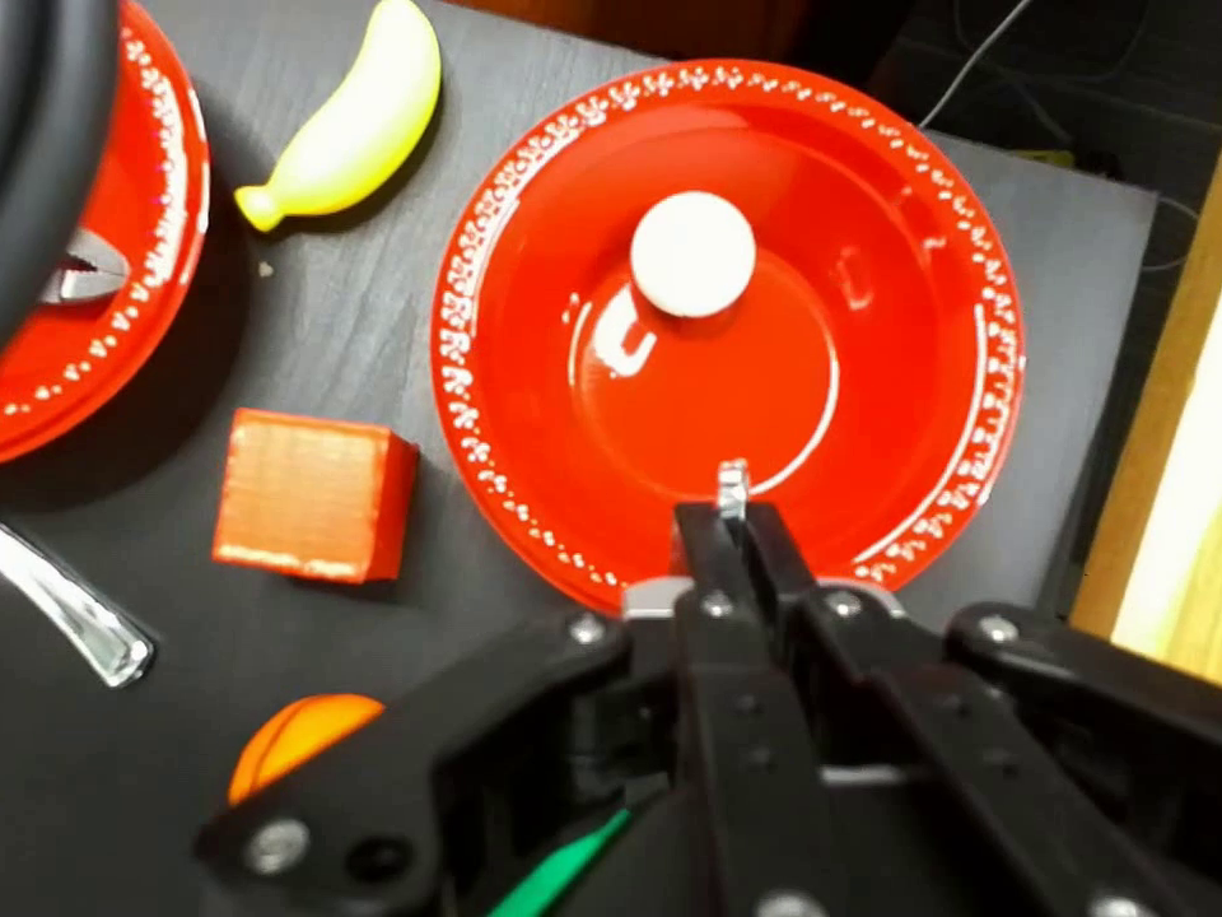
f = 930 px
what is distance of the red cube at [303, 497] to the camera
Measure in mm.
282 mm from the camera.
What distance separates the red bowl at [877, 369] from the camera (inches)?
12.4 in from the camera.
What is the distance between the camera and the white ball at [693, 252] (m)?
Close to 0.312 m.
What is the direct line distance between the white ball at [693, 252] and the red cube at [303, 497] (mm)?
My estimate is 149 mm.
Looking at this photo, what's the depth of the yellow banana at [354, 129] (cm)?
It's about 31.9 cm away.
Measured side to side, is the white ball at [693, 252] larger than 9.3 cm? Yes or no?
no
